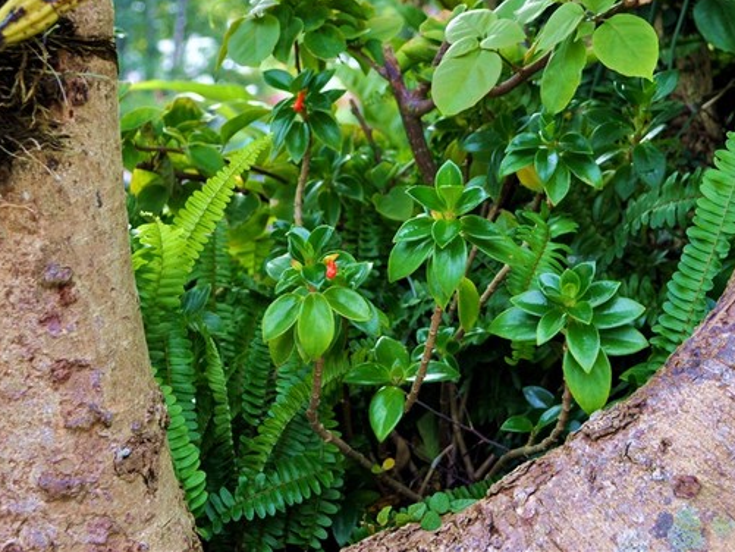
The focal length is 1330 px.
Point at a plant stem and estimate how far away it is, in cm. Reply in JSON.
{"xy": [342, 442], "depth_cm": 108.9}
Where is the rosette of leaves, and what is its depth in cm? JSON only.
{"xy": [577, 326], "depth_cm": 99.7}
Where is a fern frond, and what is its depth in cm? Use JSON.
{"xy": [710, 232], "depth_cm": 107.8}
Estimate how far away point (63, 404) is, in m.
0.921
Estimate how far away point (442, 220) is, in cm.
97.9
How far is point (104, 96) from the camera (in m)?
0.943
